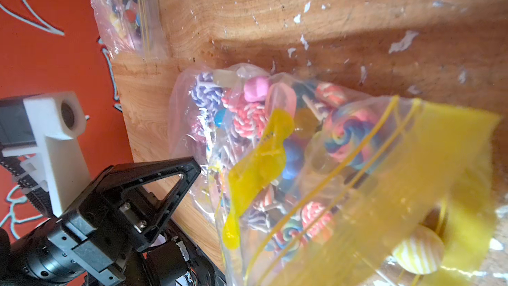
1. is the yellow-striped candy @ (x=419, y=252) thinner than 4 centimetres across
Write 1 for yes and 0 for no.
1
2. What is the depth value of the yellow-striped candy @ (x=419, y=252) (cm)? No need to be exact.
Approximately 10 centimetres.
